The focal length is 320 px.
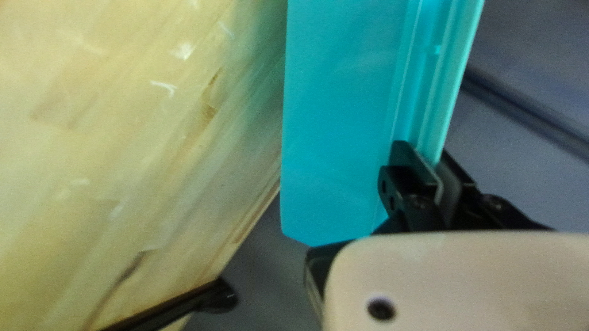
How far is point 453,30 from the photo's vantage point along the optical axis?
0.119m

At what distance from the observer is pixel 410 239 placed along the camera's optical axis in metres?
0.079

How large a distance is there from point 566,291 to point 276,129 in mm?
298

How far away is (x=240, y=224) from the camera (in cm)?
43.1

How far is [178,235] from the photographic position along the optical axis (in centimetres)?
30.6

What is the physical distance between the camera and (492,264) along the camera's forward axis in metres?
0.072

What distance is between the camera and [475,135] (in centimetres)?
61.1

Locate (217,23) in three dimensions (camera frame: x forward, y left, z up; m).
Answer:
(0.188, 0.042, 0.080)

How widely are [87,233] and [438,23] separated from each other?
0.733ft

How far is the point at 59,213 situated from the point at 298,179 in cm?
13.3

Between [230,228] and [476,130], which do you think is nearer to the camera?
[230,228]

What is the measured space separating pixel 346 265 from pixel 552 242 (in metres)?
0.051

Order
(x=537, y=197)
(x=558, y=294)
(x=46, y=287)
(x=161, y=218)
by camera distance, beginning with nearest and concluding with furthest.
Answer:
(x=558, y=294) < (x=46, y=287) < (x=161, y=218) < (x=537, y=197)

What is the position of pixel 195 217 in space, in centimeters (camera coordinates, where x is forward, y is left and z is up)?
(31.3, 9.2, -5.6)

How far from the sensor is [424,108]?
13.6 centimetres

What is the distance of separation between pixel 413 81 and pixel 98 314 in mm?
299

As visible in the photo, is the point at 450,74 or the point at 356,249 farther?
the point at 450,74

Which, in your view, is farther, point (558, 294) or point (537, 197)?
point (537, 197)

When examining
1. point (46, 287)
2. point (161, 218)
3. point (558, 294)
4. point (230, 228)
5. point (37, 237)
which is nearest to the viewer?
point (558, 294)

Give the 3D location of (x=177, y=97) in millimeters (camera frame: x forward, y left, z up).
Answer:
(197, 69, 38)

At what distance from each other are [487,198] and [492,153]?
22.53 inches

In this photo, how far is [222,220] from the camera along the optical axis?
1.232 ft

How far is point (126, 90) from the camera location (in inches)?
6.51
